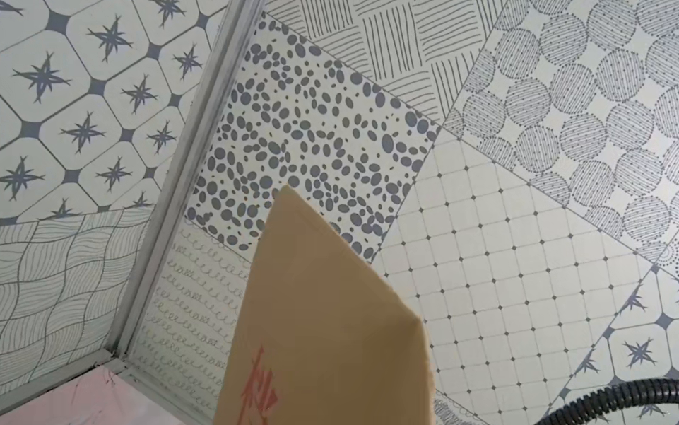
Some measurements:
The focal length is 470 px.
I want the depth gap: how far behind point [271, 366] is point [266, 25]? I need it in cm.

63 centimeters

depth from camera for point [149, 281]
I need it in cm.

90 centimeters

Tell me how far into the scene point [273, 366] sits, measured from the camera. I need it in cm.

15 centimeters

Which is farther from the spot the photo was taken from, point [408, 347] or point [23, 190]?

Point [23, 190]

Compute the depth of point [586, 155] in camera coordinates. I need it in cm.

62 centimeters

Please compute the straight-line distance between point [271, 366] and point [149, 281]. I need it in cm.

81 centimeters

